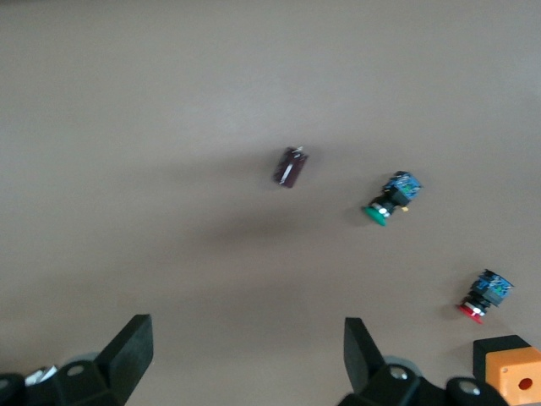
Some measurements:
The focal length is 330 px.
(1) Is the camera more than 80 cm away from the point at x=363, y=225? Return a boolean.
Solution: False
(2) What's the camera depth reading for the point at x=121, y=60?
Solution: 42.9 cm
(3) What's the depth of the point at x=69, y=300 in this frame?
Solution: 49.6 cm
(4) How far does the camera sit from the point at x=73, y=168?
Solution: 45.5 cm
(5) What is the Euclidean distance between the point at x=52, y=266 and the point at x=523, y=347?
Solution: 74.2 cm
